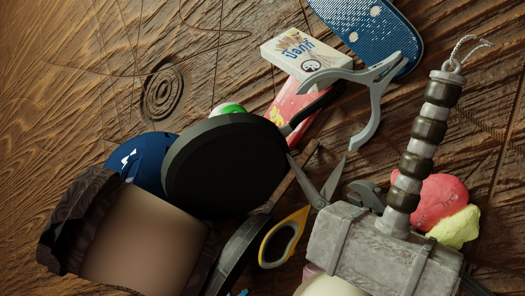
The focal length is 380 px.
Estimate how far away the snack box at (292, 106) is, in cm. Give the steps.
Endpoints: (330, 85), (291, 147)
Real span ≈ 13.3 cm
Span in the image = √((330 - 291)² + (147 - 85)²) = 73 px
Depth = focal length × real span / span in the image = 380 × 13.3 / 73 = 69.2 cm
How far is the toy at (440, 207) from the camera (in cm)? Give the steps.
Endpoints: (417, 206), (479, 233)
Real span ≈ 9.1 cm
Span in the image = √((479 - 417)² + (233 - 206)²) = 68 px
Depth = focal length × real span / span in the image = 380 × 9.1 / 68 = 50.9 cm
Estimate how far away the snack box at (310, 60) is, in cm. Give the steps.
Endpoints: (269, 40), (338, 79)
Real span ≈ 13.5 cm
Span in the image = √((338 - 269)² + (79 - 40)²) = 79 px
Depth = focal length × real span / span in the image = 380 × 13.5 / 79 = 64.9 cm
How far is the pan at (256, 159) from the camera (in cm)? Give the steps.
Endpoints: (170, 202), (344, 84)
Real span ≈ 35.6 cm
Span in the image = √((344 - 170)² + (202 - 84)²) = 210 px
Depth = focal length × real span / span in the image = 380 × 35.6 / 210 = 64.4 cm
